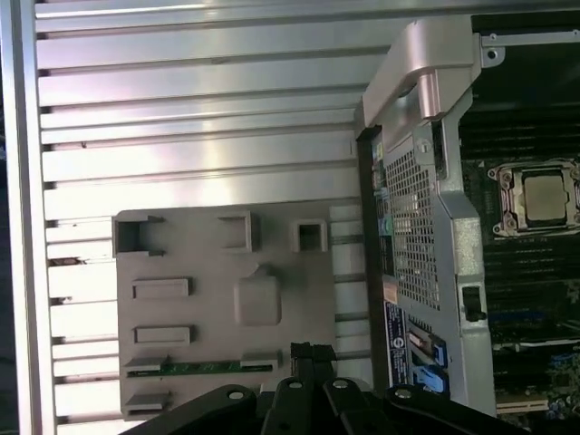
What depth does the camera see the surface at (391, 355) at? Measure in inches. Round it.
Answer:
~14 in
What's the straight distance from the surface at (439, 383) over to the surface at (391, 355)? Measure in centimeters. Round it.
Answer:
~13 cm
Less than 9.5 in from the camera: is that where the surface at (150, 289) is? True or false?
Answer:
false
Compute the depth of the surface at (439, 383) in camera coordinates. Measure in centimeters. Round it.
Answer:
~23 cm
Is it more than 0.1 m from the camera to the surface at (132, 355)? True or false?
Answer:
true
